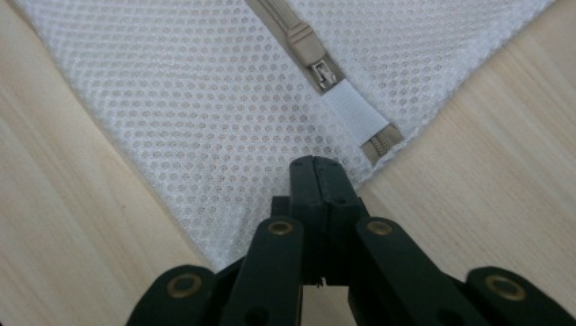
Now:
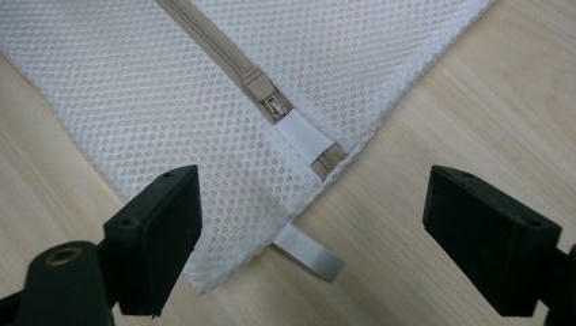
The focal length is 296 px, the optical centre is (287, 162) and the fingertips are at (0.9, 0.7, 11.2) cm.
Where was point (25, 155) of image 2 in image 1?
[15, 103]
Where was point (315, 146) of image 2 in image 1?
[367, 125]
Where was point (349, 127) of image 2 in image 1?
[410, 106]
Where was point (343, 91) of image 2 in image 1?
[404, 64]
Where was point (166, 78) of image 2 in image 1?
[195, 26]
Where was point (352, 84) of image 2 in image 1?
[415, 57]
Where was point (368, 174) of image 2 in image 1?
[423, 162]
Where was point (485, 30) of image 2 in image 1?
[568, 10]
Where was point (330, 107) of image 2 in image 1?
[389, 82]
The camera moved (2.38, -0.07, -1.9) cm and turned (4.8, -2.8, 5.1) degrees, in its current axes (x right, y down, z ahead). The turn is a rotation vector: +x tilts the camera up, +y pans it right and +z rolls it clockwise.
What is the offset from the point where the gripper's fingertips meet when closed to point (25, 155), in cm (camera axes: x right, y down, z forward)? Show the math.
In image 1: (15, 103)
Lens distortion: small, but the shift is too small to rely on once the turn is undone
Estimated depth ≈ 14.3 cm
Right of the camera = (x − centre x) × depth ÷ focal length = (25 − 287) × 14.3 ÷ 296 = -12.7 cm
Down from the camera = (y − centre y) × depth ÷ focal length = (155 − 162) × 14.3 ÷ 296 = -0.3 cm
Offset = (right, down, depth) − fingertips = (-12.7, -0.3, 14.3) − (0.9, 0.7, 11.2) = (-13.6, -1.0, 3.1) cm
Between the fingers? no
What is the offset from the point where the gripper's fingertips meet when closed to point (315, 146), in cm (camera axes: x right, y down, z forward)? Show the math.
In image 1: (367, 125)
Lens distortion: small
Without the rotation = (367, 125) rotated by (-4.8, 2.8, -5.1) degrees = (379, 142)
Parallax in x = 379 − 315 = 64 px
Pixels from centre = 379 − 287 = 92 px
Depth = (focal length × move right − pixels from centre × move ahead) ÷ parallax = (296 × 2.38 − 92 × (-1.9)) ÷ 64 = (704.48 − (-174.8)) ÷ 64 = 879.28 ÷ 64 = 13.7 cm
Right of the camera = (x − centre x) × depth ÷ focal length = (315 − 287) × 13.7 ÷ 296 = 1.3 cm
Down from the camera = (y − centre y) × depth ÷ focal length = (146 − 162) × 13.7 ÷ 296 = -0.7 cm
Offset = (right, down, depth) − fingertips = (1.3, -0.7, 13.7) − (0.9, 0.7, 11.2) = (0.4, -1.4, 2.5) cm
Between the fingers? no
